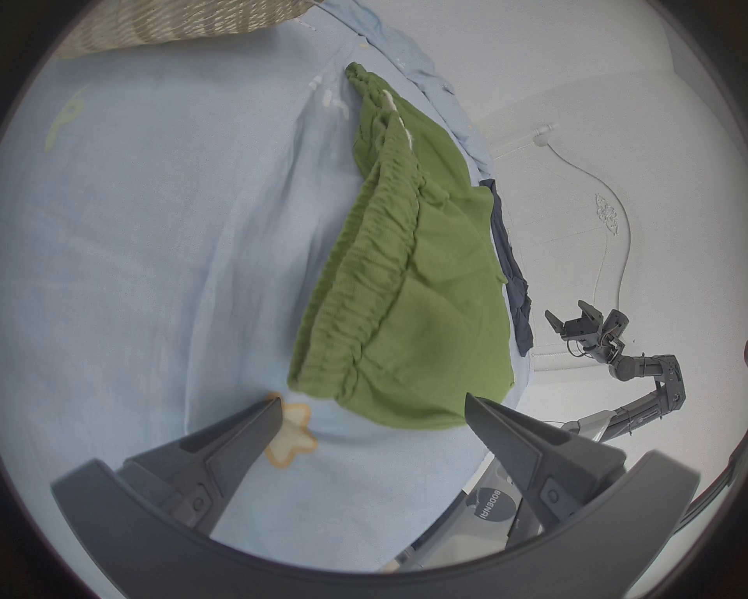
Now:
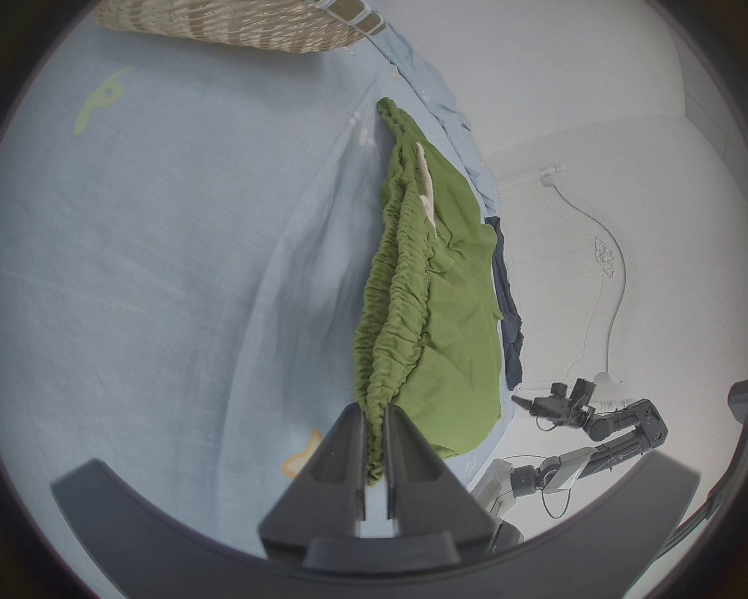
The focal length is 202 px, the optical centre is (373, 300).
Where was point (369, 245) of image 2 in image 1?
[341, 203]
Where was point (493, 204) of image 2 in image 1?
[487, 168]
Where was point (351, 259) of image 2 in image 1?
[320, 217]
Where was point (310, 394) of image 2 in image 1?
[282, 363]
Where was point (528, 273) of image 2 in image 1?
[530, 235]
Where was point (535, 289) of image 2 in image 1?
[539, 251]
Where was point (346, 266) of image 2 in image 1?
[315, 225]
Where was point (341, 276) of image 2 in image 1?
[310, 234]
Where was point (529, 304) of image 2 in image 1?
[534, 267]
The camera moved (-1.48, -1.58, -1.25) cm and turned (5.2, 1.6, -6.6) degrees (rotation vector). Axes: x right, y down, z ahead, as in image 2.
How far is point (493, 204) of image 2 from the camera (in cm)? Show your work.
Same point in image 1: (487, 168)
Lens distortion: too large to triangulate
Estimated depth: about 79.7 cm
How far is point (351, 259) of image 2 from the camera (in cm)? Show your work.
Same point in image 1: (320, 217)
Lens distortion: small
Without the rotation = (320, 217) rotated by (-5.2, -1.6, 6.6) degrees = (324, 232)
Parallax in x = 324 - 351 = -27 px
Pixels from centre = 324 - 373 = -49 px
Depth = (focal length * move right - pixels from centre * move ahead) / parallax = (202 * (-1.48) - (-49) * (-1.25)) / (-27) = (-298.96 - 61.25) / (-27) = -360.21 / (-27) = 13.3 cm
